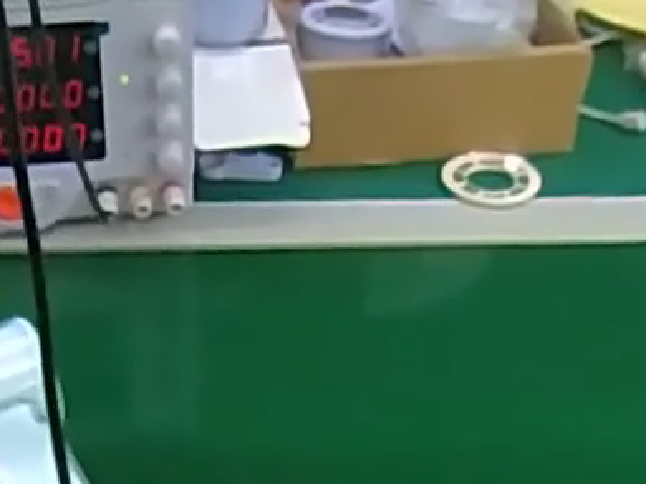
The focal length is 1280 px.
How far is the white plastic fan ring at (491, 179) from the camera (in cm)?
77.8
